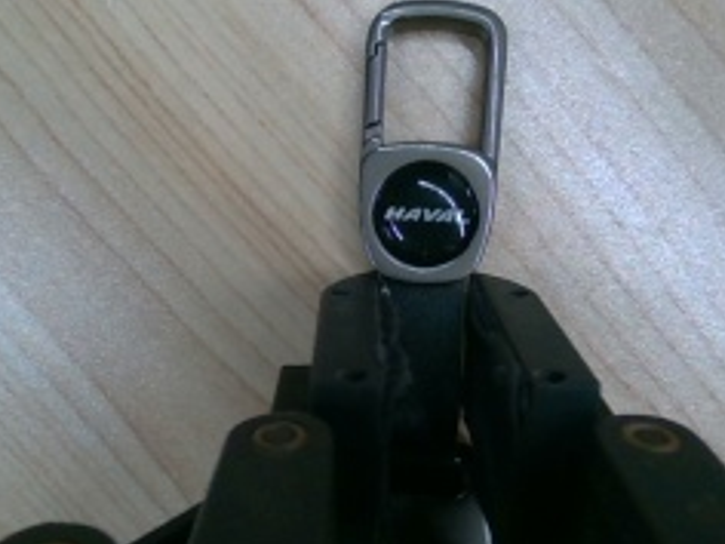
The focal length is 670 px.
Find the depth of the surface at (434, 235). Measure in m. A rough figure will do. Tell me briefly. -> 0.08 m or so.
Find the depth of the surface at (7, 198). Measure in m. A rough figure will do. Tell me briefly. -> 0.11 m or so.
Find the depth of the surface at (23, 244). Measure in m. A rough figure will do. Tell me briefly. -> 0.11 m or so.
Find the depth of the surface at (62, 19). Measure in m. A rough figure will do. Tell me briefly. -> 0.11 m or so.
